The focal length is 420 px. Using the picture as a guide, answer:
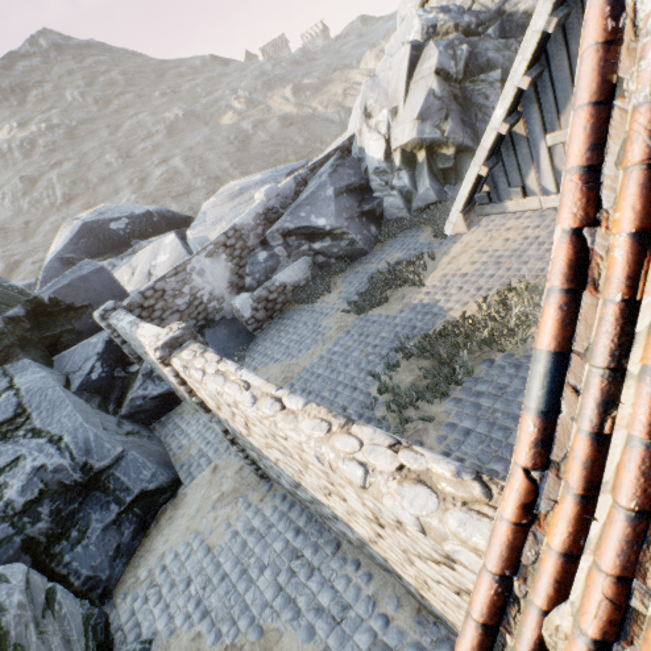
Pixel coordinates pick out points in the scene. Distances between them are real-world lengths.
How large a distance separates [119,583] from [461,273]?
31.6 feet

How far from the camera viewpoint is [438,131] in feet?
44.4

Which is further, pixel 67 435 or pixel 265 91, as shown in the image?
pixel 265 91

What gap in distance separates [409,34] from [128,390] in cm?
1471

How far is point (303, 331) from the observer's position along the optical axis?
11.9 meters

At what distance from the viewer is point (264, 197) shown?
14032 mm

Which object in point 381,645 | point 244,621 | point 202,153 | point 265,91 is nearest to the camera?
point 381,645

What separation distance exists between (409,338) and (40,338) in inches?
405

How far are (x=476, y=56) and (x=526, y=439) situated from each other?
51.0 ft

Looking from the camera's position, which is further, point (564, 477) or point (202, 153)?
point (202, 153)

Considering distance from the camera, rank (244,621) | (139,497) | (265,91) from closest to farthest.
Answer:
(244,621), (139,497), (265,91)

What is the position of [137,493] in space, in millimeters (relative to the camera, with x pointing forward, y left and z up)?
(8114, 3768, -3373)

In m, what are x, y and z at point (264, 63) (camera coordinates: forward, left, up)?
(81.31, 11.56, 48.35)

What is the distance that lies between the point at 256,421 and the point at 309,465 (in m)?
0.80

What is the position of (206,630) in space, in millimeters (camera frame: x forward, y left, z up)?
(5670, 1699, -4341)

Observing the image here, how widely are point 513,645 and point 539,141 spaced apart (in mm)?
4029

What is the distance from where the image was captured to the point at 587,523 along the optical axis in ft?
4.77

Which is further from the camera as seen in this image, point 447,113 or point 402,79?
point 402,79

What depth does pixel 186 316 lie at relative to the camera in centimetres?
1262

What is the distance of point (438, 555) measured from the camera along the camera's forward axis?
93.4 inches

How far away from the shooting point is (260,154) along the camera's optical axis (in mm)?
48472

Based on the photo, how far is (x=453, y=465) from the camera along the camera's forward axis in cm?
242

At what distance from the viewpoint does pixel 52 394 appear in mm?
8604
